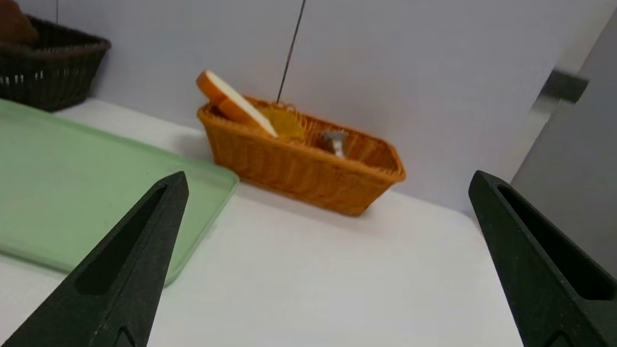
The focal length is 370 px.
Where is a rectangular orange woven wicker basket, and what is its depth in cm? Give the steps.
Location: (298, 163)
Opposite edges: (199, 120), (390, 187)
Size in the image = √((390 − 199)² + (187 − 120)²) = 202 px
Real size ≈ 26.0 cm
Depth = focal length × real size / size in the image = 370 × 26.0 / 202 = 47.6 cm
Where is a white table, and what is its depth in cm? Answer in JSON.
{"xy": [326, 309], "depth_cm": 34.2}
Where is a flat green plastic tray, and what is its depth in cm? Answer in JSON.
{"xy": [33, 174], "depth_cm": 39.6}
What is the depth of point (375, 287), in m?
0.395
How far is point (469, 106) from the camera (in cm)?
61.1
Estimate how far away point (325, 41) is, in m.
0.591
